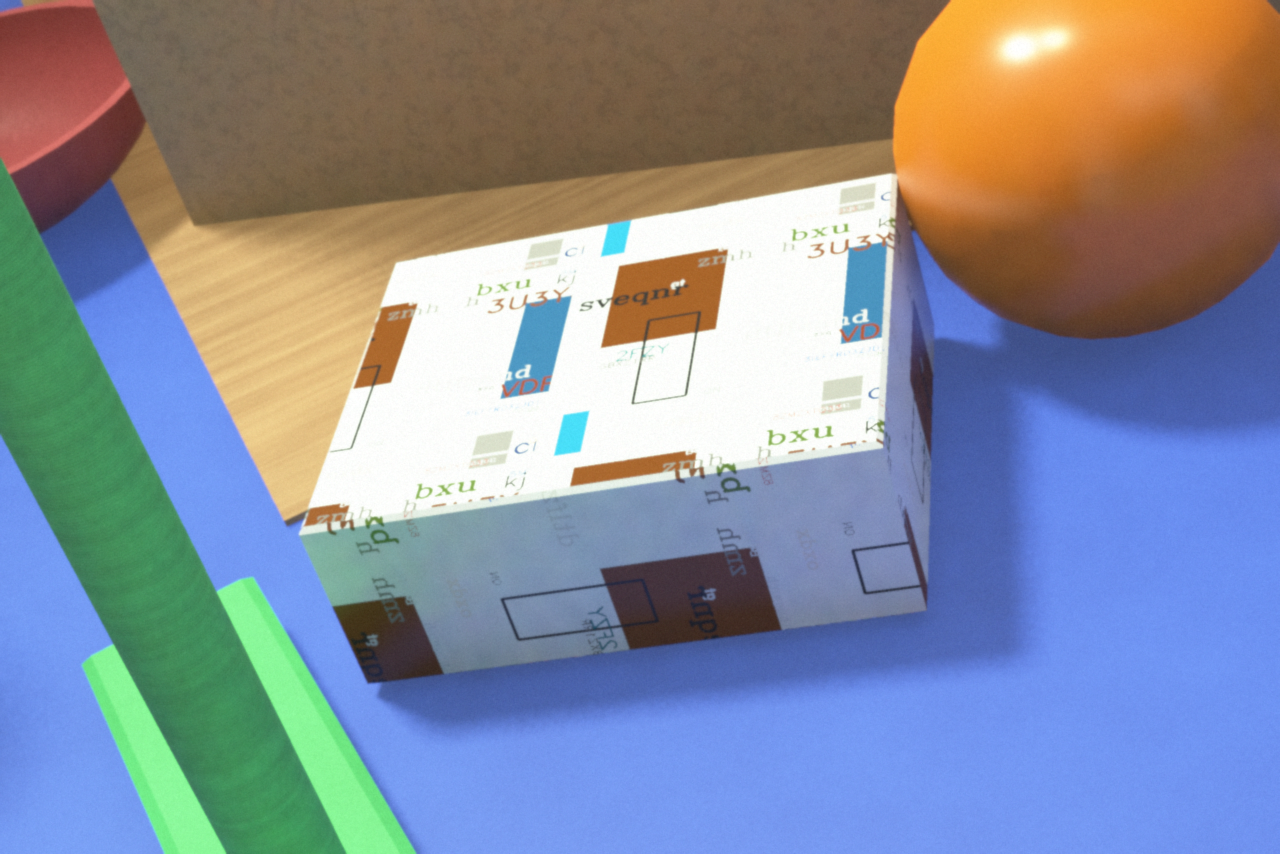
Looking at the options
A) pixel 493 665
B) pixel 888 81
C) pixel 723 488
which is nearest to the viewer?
pixel 723 488

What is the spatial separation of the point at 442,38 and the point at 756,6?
64 millimetres

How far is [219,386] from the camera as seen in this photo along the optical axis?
1.461ft

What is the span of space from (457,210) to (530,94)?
0.030 m

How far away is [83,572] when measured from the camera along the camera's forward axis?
0.880 ft

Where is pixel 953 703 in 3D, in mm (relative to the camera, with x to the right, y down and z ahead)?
(43, 38, 324)

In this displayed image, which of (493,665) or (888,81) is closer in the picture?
(493,665)

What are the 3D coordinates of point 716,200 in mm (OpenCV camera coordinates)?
(15, -43, 450)

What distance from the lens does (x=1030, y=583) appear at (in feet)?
1.114

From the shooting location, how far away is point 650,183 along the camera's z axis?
462 mm

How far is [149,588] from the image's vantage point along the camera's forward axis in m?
0.269

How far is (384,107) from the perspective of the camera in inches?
18.59

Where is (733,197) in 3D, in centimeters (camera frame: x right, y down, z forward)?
(1.8, -4.4, 44.9)

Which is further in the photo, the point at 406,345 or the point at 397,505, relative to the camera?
the point at 406,345

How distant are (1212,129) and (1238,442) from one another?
47 mm

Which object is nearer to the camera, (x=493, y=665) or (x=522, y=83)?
(x=493, y=665)

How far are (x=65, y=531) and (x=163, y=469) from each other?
16.7cm

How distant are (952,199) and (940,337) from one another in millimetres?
43

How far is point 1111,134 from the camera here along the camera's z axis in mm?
342

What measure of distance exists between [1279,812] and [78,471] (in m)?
0.152

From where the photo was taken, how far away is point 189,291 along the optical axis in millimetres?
479

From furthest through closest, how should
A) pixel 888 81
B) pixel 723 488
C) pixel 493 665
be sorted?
1. pixel 888 81
2. pixel 493 665
3. pixel 723 488

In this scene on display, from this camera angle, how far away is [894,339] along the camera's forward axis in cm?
34.7
